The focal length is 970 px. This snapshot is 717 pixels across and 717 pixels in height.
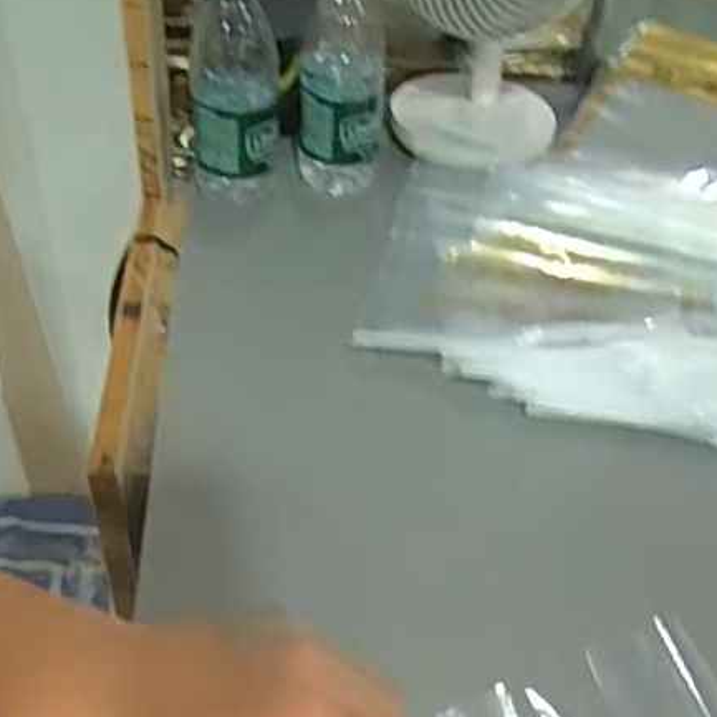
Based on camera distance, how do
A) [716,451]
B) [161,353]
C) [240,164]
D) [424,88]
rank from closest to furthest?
[716,451], [161,353], [240,164], [424,88]

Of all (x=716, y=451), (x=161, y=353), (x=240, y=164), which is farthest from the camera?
(x=240, y=164)

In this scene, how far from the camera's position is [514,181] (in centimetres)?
70.3

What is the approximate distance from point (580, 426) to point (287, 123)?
377 millimetres

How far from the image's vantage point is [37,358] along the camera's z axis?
2.885ft

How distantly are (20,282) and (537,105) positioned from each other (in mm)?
453

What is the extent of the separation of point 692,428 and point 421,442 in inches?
6.31

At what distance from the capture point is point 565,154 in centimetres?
74.4

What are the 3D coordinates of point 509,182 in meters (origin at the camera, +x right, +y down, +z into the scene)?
(0.111, -0.130, 0.702)

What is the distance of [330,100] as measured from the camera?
0.69m

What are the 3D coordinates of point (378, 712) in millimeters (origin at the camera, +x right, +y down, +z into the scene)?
(8, 129, 358)

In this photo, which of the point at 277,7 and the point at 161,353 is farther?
the point at 277,7

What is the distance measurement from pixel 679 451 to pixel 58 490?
2.083ft

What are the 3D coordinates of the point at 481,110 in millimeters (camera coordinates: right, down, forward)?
(103, -208, 798)

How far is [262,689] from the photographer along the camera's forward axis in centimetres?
34.8

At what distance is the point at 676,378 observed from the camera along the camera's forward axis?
544mm

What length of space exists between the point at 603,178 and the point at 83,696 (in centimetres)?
52.3

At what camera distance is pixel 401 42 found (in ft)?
2.74

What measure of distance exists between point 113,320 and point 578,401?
0.988 ft

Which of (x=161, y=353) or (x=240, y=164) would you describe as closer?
(x=161, y=353)

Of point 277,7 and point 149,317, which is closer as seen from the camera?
point 149,317

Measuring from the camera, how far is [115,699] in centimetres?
34.6

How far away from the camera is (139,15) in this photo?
651 mm
